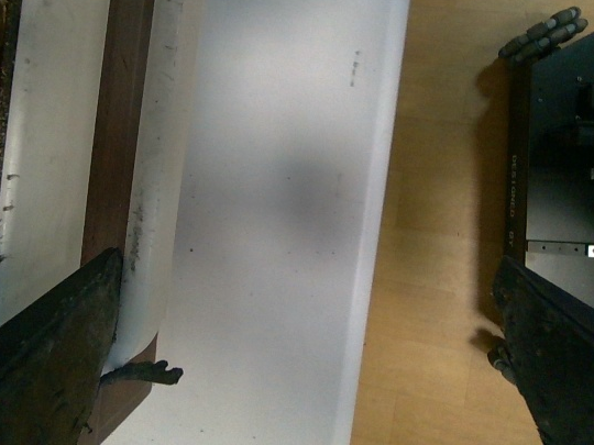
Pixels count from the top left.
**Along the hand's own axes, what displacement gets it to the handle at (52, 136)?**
left: 2.3 in, up: 1.1 in, forward: 0.5 in

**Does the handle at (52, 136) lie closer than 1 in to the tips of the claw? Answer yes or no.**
no

